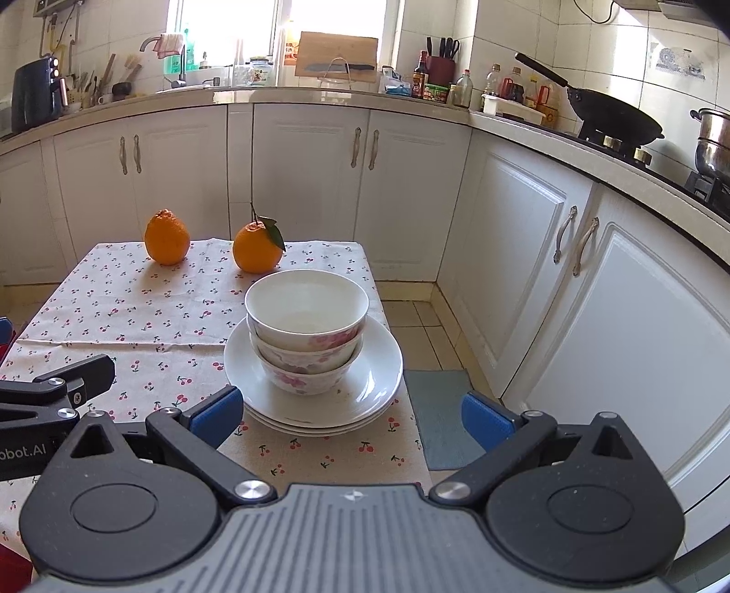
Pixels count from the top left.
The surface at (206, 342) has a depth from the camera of 40cm.
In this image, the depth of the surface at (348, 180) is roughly 113cm.
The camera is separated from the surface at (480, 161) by 102cm.
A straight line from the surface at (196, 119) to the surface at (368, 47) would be 85cm long.
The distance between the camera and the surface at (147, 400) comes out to 31cm.
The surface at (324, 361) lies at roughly 28cm from the camera.
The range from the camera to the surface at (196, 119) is 91cm.
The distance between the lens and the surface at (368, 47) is 118cm.
